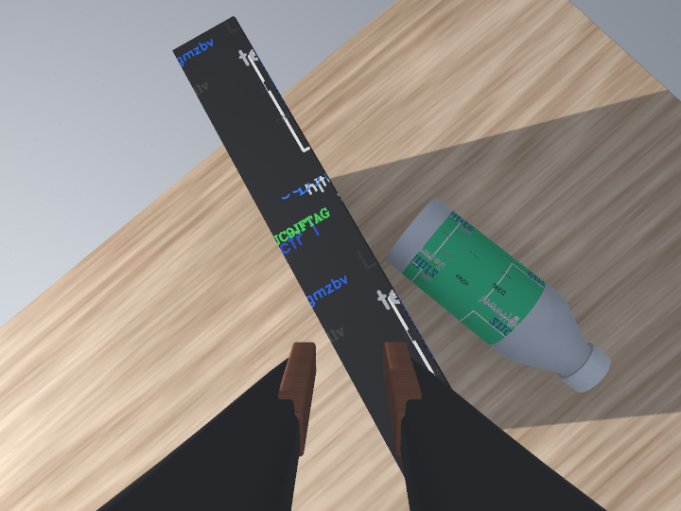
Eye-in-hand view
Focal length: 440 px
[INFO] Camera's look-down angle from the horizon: 80 deg
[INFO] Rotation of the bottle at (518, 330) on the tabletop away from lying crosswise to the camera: 40 deg
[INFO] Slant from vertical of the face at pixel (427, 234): 87 deg
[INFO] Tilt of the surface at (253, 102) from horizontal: 0 deg
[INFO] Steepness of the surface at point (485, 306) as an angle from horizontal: 29 deg
